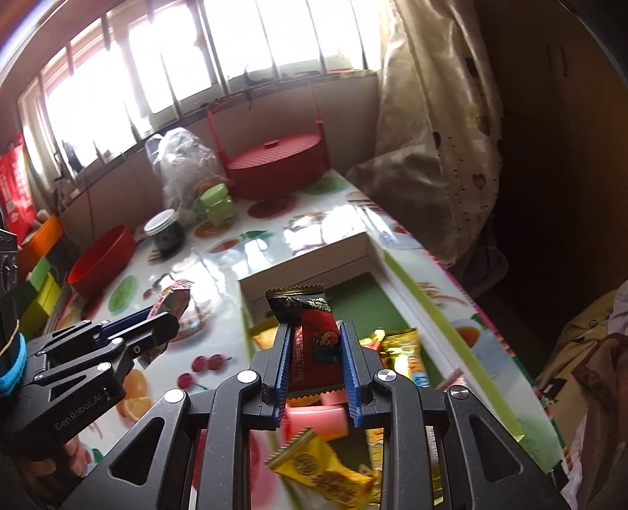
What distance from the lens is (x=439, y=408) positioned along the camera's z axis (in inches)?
2.42

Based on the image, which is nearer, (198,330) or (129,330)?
(129,330)

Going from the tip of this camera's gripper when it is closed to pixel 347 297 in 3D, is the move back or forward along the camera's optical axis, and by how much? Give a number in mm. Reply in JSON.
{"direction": "forward", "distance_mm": 108}

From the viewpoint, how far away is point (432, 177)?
513 mm

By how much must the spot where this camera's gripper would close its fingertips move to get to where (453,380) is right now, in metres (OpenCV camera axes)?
(0.103, 0.047, 0.013)

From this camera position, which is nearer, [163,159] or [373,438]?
[373,438]

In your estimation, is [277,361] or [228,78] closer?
[277,361]

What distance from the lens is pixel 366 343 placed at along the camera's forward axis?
0.18 metres

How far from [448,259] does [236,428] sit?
59.1 cm

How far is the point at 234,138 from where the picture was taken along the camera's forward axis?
0.54m

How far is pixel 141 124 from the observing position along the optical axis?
45.8 centimetres

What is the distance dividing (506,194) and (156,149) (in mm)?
950

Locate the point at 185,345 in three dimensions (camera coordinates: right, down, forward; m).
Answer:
(-0.144, 0.089, 0.236)

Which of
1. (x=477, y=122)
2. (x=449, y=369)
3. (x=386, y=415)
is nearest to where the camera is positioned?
(x=386, y=415)

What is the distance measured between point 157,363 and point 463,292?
34.3 cm

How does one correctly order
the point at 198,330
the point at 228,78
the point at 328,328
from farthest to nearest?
the point at 228,78, the point at 198,330, the point at 328,328

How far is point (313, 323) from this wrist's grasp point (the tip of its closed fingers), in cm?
2.0

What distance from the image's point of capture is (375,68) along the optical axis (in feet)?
1.73

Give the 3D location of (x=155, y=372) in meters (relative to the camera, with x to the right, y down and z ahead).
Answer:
(-0.180, 0.121, 0.214)

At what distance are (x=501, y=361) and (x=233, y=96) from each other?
72.7 cm

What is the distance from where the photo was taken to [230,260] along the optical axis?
33.2 centimetres

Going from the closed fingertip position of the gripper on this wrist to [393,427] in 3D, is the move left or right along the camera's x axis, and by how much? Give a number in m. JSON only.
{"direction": "right", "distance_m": 0.021}

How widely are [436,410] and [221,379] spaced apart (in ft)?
0.65

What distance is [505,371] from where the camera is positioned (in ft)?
0.46

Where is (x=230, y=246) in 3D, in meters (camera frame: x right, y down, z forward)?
(-0.127, -0.032, 0.358)

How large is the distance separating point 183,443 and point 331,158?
721 mm

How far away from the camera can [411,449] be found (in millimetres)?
44
